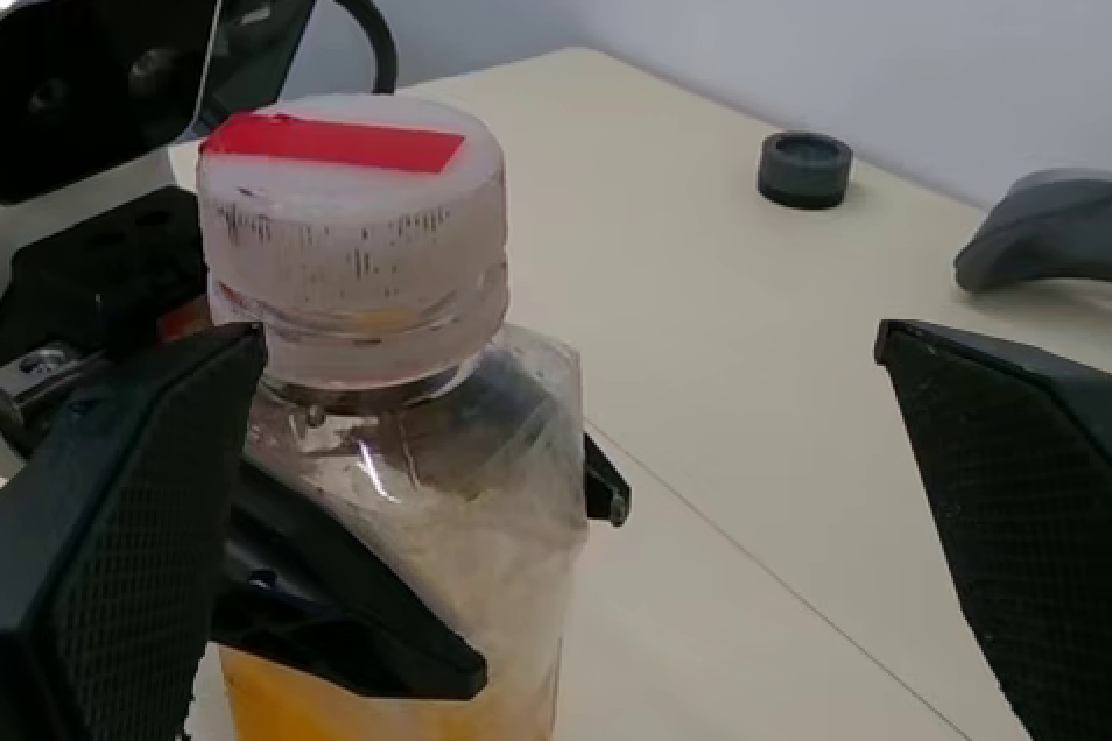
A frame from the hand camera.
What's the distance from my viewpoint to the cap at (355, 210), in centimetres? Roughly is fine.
It's about 10 centimetres away.
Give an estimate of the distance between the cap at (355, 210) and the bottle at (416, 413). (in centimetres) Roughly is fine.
Looks like 3 centimetres.
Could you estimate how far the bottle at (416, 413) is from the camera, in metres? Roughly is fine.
Looks like 0.12 metres.
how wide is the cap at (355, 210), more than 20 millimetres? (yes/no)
yes
